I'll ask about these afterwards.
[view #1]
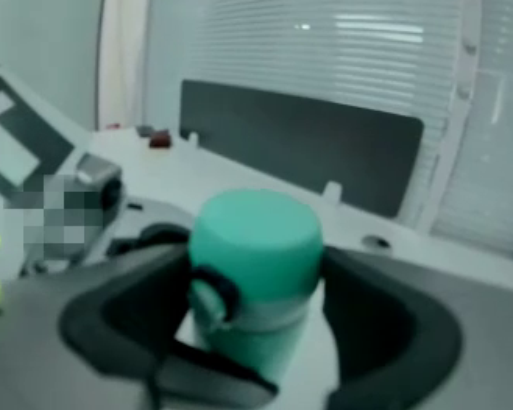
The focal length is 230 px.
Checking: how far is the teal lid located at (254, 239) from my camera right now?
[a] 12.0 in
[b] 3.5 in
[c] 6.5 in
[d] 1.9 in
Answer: b
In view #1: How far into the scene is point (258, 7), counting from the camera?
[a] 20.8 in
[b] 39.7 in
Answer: a
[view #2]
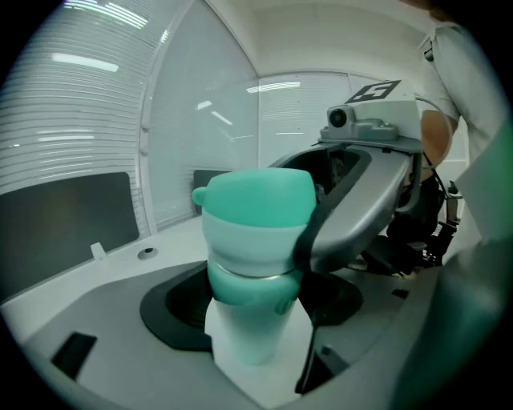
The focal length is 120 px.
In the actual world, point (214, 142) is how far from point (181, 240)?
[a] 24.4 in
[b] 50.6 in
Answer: a
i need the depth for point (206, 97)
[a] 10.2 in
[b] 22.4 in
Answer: b
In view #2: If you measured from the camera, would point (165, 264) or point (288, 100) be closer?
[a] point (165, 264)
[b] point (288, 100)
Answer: a
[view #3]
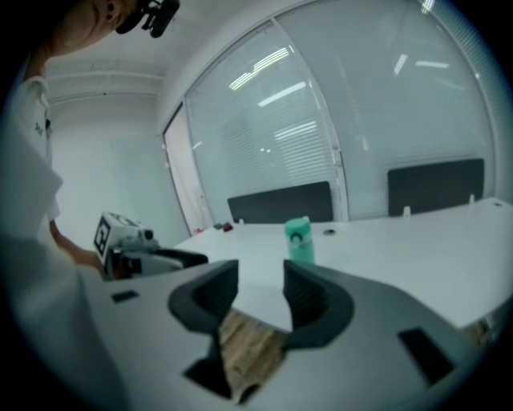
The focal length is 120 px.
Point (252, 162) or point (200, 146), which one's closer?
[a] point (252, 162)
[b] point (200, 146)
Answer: a
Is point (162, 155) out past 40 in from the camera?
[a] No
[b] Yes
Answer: b
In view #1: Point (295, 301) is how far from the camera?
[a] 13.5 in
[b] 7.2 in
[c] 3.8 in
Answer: c
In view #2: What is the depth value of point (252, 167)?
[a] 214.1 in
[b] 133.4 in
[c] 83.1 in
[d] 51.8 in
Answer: d
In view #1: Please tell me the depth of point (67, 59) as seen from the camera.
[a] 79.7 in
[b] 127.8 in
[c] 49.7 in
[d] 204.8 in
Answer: c
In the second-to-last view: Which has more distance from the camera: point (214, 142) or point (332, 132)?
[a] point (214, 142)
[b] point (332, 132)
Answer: a
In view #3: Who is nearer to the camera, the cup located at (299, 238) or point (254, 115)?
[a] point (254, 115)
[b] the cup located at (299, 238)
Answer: b
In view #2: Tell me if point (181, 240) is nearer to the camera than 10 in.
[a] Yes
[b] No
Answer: b
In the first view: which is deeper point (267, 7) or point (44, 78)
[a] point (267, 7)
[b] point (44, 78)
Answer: b
